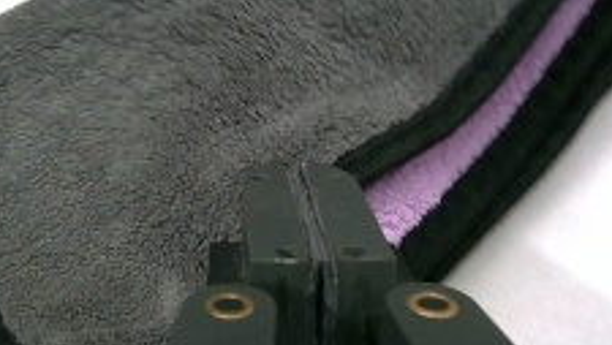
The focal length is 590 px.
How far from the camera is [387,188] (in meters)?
0.143

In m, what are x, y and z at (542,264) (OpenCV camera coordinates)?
(0.055, 0.022, 0.146)

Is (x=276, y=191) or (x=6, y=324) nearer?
(x=276, y=191)

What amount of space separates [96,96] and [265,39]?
5.0 cm

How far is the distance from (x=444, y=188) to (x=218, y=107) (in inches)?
2.39

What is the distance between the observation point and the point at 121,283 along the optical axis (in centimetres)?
12.0

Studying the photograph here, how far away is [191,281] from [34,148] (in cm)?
7.0

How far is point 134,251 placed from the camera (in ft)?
0.413

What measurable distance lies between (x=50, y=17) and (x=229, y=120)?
0.072 metres

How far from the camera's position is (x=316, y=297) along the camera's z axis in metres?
0.082

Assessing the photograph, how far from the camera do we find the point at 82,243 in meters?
0.133

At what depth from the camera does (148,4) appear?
0.176 m

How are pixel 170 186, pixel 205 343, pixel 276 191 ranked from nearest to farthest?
pixel 205 343 < pixel 276 191 < pixel 170 186

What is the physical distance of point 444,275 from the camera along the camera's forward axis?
0.144 metres

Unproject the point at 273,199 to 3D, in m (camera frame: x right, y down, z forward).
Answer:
(-0.005, 0.004, 0.095)

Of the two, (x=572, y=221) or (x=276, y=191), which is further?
(x=572, y=221)

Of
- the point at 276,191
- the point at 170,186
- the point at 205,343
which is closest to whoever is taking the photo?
the point at 205,343

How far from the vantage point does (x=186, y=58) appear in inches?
6.47

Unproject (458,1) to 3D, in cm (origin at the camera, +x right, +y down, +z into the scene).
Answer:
(3.9, -4.5, 16.0)

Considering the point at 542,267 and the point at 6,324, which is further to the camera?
the point at 542,267

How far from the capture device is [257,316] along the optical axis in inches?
2.72

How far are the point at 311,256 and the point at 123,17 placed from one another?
4.86 inches

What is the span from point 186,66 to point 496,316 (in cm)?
10.1
